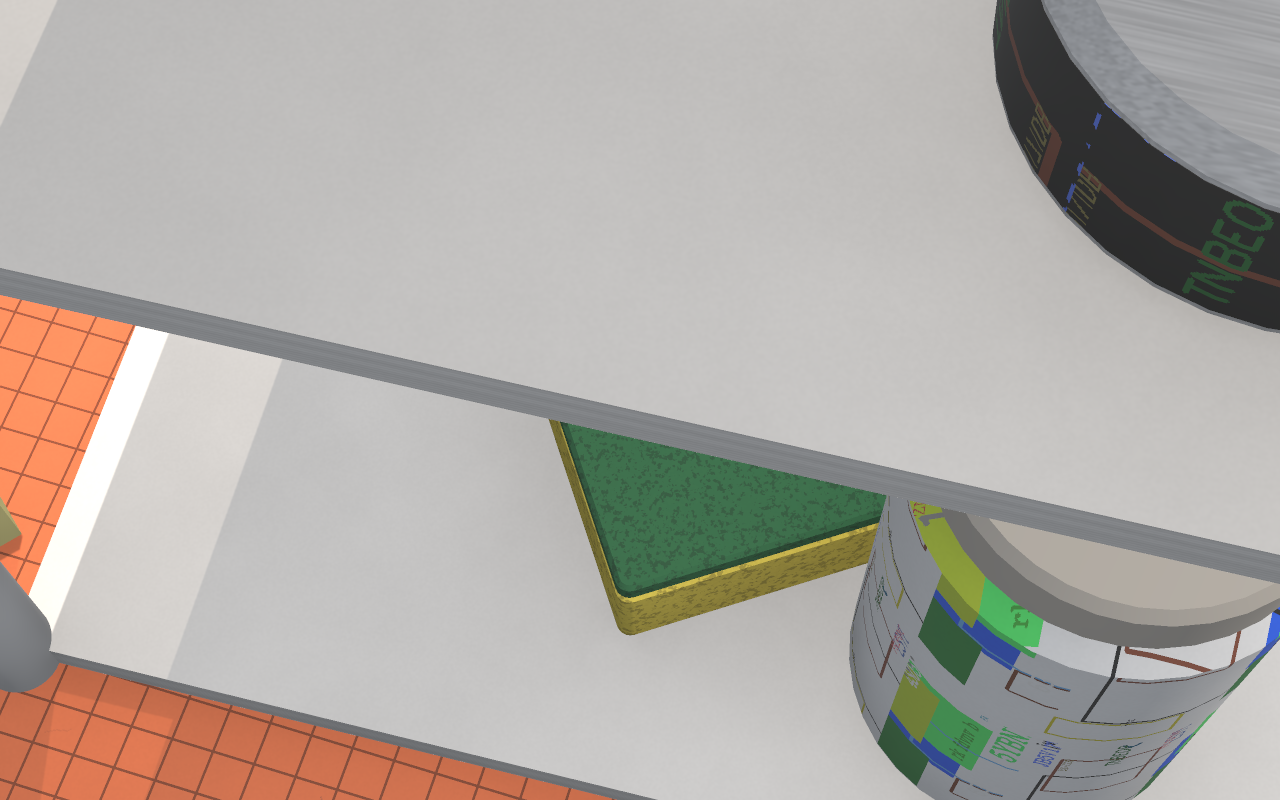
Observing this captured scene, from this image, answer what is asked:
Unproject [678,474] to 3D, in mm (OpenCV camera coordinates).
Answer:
(8, 16, 430)

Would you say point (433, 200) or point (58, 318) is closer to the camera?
point (433, 200)

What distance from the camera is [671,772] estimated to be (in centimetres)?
43.5

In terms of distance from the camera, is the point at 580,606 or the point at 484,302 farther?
the point at 580,606

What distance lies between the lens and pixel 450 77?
277 millimetres

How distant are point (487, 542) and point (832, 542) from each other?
0.261ft

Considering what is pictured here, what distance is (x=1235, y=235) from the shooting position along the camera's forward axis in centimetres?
24.0

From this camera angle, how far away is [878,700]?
1.360ft

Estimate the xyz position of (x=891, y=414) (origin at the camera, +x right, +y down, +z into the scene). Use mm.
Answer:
(32, 2, 255)

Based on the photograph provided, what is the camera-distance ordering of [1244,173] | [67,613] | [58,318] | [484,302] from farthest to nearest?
[58,318]
[67,613]
[484,302]
[1244,173]

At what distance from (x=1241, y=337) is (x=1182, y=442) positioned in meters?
0.017

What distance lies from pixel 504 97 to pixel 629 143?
0.019 m

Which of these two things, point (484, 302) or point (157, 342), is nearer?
point (484, 302)

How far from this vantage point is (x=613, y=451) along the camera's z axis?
0.433 m

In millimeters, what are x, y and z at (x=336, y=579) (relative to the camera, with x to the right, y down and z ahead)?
(-68, 40, 454)

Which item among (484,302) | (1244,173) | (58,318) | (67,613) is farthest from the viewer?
(58,318)

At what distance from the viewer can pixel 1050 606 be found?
0.320 metres

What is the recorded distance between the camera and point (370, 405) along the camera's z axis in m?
0.472

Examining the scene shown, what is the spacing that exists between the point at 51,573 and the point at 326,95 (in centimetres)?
21.6

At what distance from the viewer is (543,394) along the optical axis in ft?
0.847

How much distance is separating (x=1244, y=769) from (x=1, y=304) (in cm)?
30.9

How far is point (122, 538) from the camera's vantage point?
45.8 centimetres
